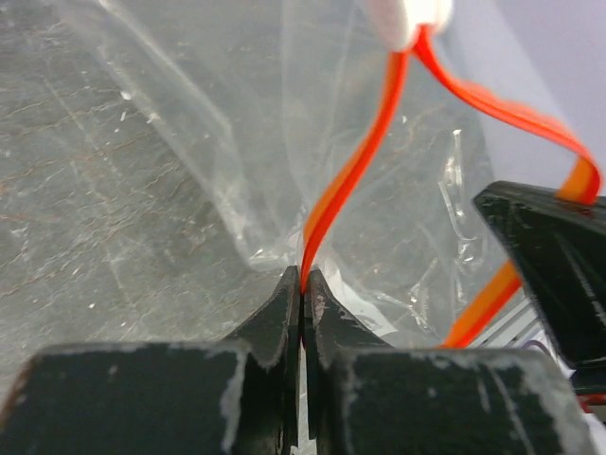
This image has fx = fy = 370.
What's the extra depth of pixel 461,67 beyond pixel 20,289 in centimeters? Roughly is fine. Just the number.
38

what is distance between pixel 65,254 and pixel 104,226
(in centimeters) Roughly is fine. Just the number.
3

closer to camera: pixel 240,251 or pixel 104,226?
pixel 104,226

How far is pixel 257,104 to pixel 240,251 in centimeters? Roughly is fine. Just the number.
14

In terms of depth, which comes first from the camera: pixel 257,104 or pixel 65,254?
pixel 65,254

